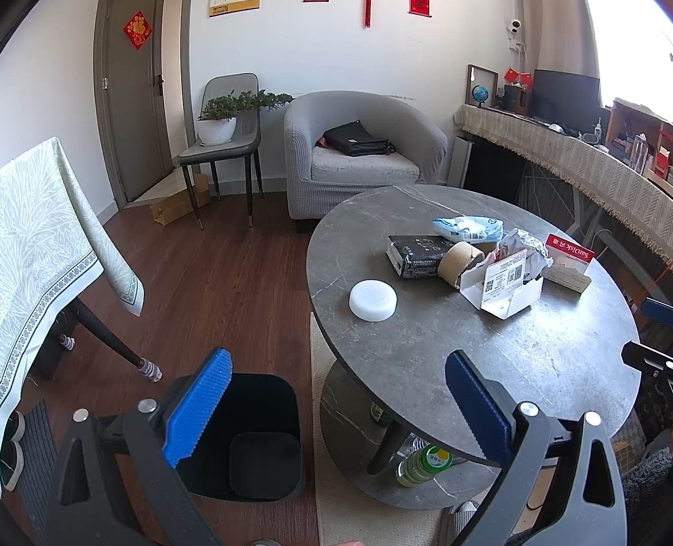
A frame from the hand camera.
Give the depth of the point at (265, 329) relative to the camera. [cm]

In this image, the depth of the point at (265, 329) is roughly 85.3cm.

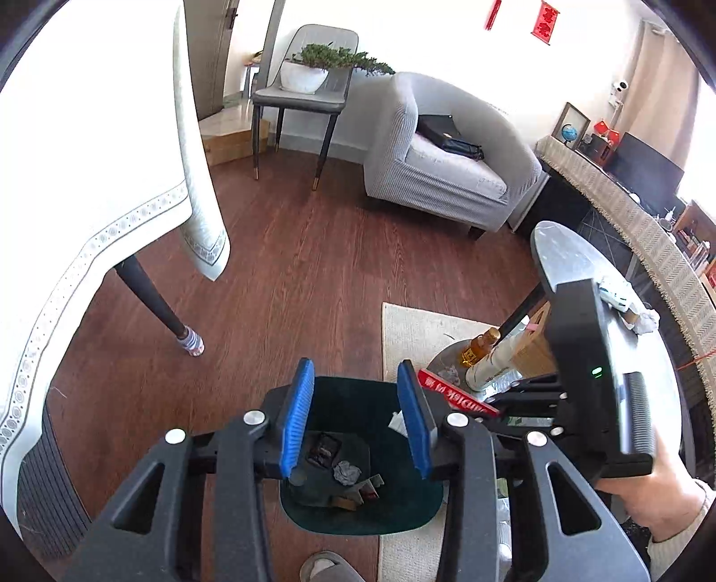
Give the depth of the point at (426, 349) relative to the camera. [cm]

In this image, the depth of the point at (426, 349) is roughly 79.9cm.

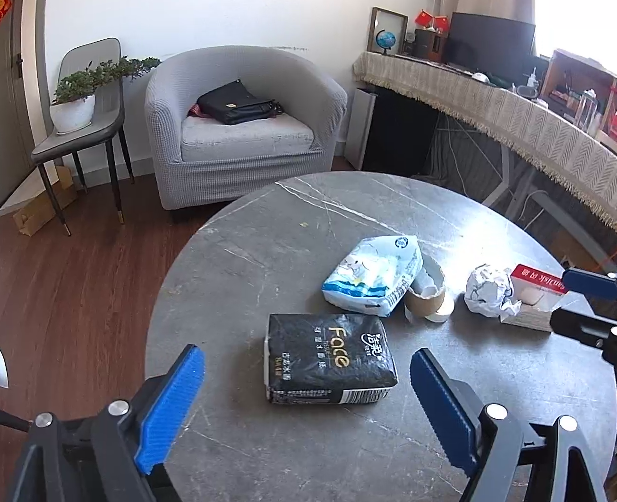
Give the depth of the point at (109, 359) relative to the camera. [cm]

In this image, the depth of the point at (109, 359) is roughly 63.4cm.

